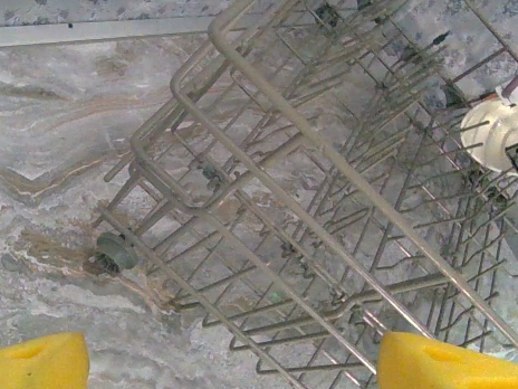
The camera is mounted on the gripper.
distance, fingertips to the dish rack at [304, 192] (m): 0.42
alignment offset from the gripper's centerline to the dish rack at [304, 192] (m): right: 0.08, down: 0.14
